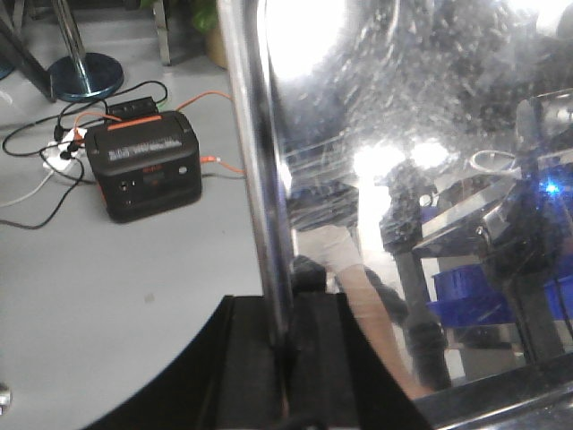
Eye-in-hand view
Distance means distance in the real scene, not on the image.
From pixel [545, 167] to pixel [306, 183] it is 13cm.
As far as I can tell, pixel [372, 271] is 18cm from the camera.
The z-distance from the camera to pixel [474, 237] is 19cm.
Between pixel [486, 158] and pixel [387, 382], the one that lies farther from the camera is pixel [486, 158].
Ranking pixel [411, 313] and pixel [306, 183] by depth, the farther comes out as pixel [411, 313].
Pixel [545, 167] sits 21cm from the camera.
